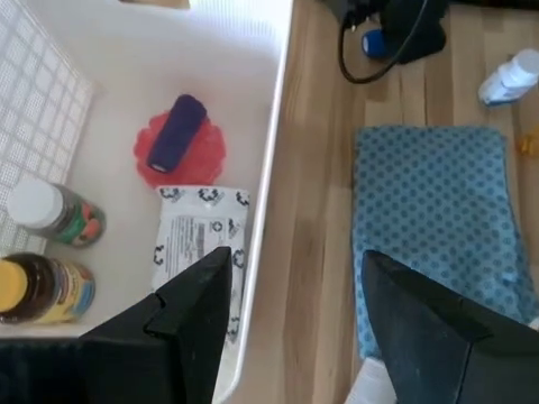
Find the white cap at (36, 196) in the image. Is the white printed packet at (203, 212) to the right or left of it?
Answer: right
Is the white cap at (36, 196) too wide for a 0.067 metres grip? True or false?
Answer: false
